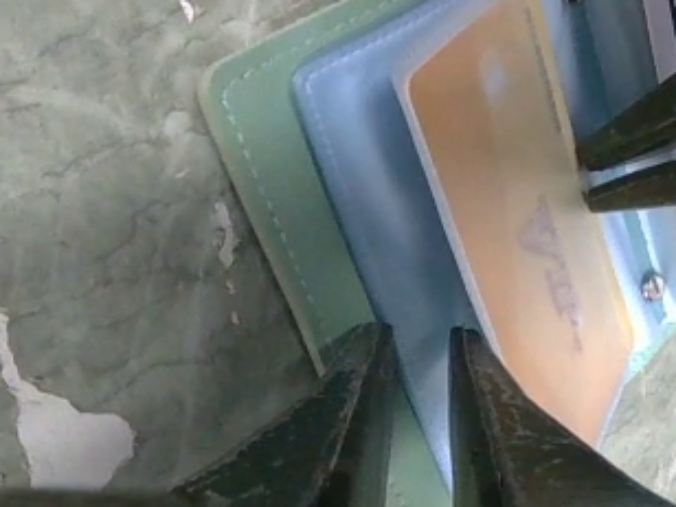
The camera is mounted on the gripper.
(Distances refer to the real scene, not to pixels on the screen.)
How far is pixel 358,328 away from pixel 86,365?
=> 4.4 cm
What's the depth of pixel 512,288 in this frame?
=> 15.0 cm
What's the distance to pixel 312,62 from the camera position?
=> 13.9 cm
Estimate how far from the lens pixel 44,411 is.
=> 13.1 cm
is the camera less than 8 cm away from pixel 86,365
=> no
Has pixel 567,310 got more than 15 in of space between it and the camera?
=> no
